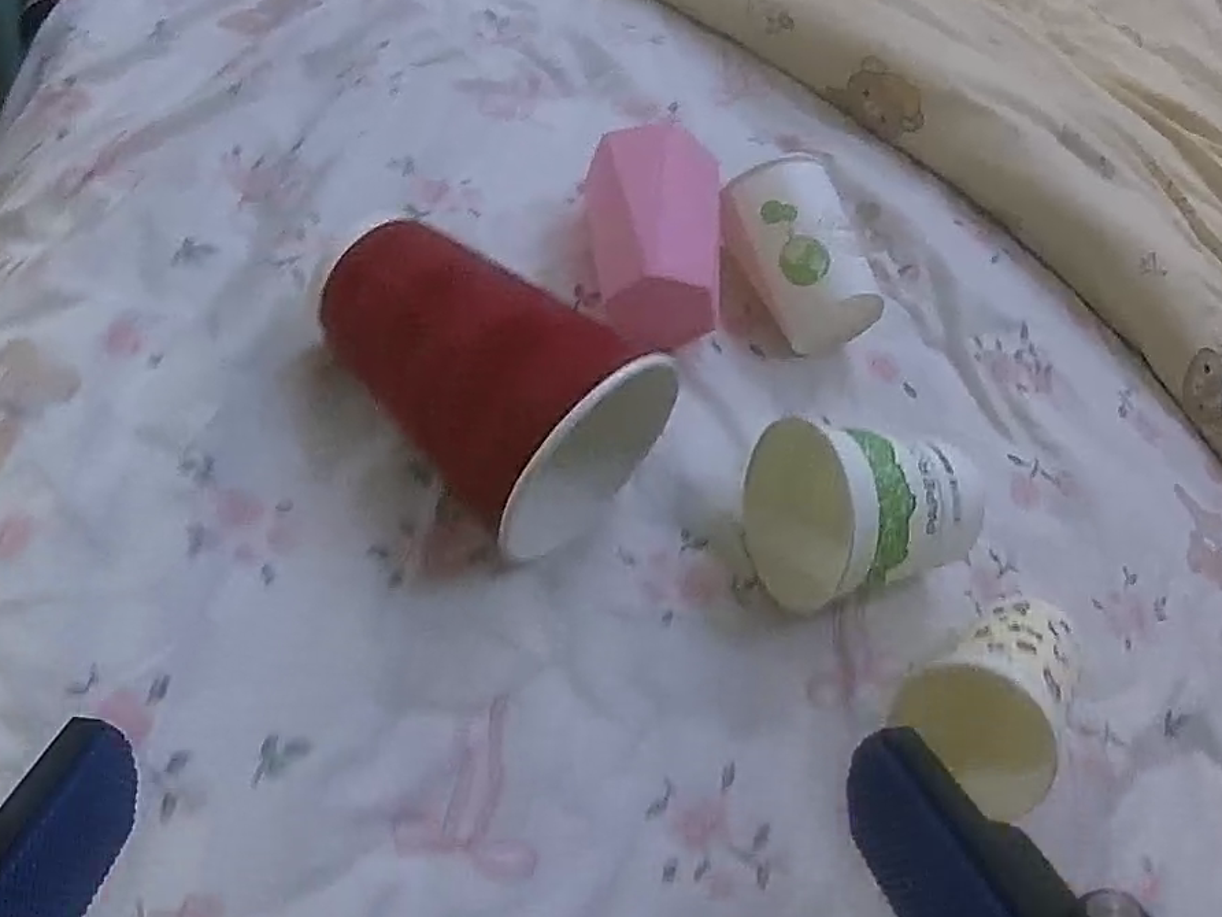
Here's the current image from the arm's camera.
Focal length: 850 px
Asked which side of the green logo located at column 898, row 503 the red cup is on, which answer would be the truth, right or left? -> left
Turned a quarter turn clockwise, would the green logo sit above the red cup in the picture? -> no
